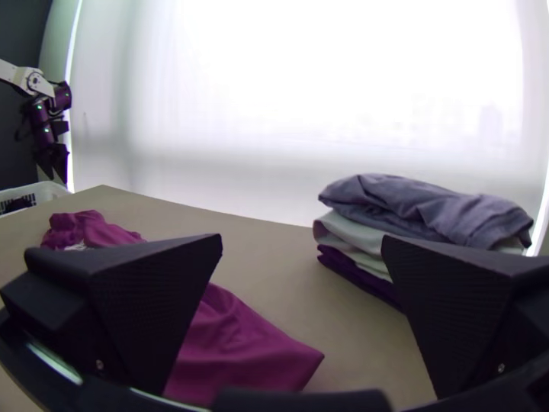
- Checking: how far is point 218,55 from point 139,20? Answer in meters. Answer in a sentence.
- A straight line from point 218,55 to point 139,20 would be 0.418 m long.
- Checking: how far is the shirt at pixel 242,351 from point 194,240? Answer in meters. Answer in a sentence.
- A straight line from the shirt at pixel 242,351 to point 194,240 would be 0.187 m long.
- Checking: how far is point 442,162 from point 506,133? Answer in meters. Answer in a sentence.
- A straight line from point 442,162 to point 506,133 would be 0.204 m long.
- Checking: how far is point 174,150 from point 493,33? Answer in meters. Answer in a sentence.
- A straight line from point 174,150 to point 493,33 would be 0.961 m long.
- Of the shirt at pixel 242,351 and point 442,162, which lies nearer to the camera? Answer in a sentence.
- Comparing the shirt at pixel 242,351 with point 442,162, the nearer to the camera is the shirt at pixel 242,351.
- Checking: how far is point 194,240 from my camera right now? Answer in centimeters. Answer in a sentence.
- Point 194,240 has a depth from the camera of 8.7 cm.
